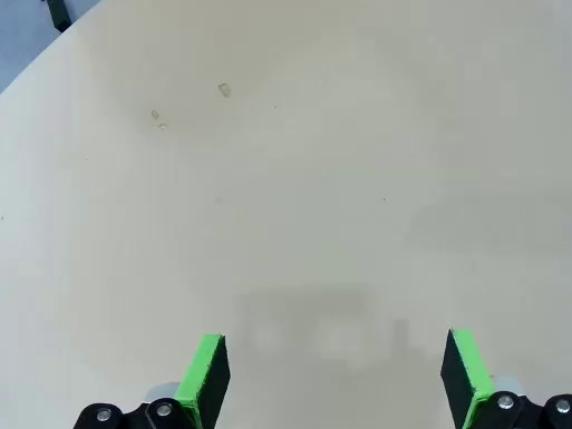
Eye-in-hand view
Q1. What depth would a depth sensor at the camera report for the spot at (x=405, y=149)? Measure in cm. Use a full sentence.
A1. From where the picture was taken, the spot at (x=405, y=149) is about 24cm away.

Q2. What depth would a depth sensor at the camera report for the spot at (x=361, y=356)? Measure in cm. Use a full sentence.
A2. From where the picture was taken, the spot at (x=361, y=356) is about 23cm away.

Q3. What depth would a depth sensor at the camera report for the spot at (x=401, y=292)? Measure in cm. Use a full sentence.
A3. From where the picture was taken, the spot at (x=401, y=292) is about 23cm away.

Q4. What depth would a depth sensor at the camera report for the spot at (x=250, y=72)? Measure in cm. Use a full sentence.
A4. From where the picture was taken, the spot at (x=250, y=72) is about 28cm away.

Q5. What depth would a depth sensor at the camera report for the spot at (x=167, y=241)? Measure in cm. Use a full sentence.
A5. From where the picture was taken, the spot at (x=167, y=241) is about 27cm away.

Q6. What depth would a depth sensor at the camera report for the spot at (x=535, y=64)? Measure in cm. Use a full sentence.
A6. From where the picture was taken, the spot at (x=535, y=64) is about 23cm away.

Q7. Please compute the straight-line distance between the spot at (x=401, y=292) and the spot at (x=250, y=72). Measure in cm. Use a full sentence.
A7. The direct distance between the spot at (x=401, y=292) and the spot at (x=250, y=72) works out to 18cm.

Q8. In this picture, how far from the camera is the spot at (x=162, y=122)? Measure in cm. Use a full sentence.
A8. The spot at (x=162, y=122) appears at a camera distance of 29cm.

